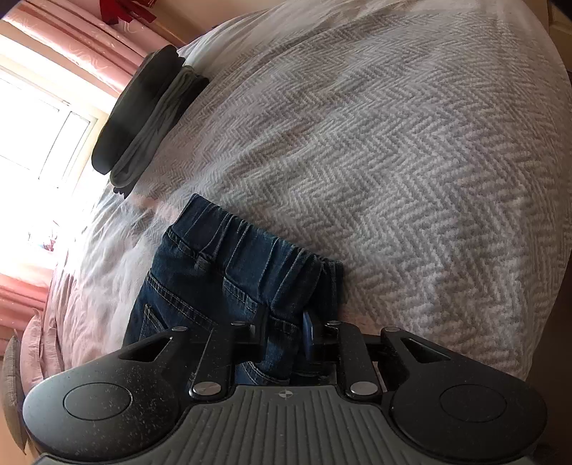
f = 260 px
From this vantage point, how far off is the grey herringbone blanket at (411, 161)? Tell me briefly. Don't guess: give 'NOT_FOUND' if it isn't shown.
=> Looks like 0.139 meters.
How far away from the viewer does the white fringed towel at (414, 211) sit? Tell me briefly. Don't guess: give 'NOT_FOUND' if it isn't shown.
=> NOT_FOUND
